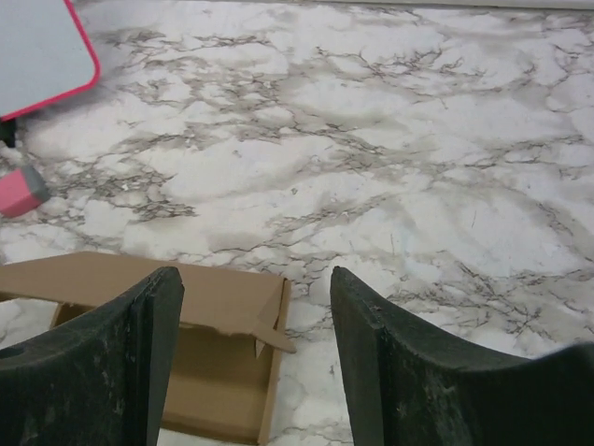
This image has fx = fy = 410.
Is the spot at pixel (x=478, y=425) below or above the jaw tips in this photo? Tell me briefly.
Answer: The spot at pixel (x=478, y=425) appears below the jaw tips in the photo.
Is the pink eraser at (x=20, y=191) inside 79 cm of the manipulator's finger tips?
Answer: yep
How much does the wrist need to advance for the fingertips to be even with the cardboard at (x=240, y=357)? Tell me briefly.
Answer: 5.8 cm from the fingertips.
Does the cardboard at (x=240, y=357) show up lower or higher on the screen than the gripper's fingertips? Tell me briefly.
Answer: The cardboard at (x=240, y=357) is lower in the image.
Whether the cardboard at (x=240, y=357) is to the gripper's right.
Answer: nope
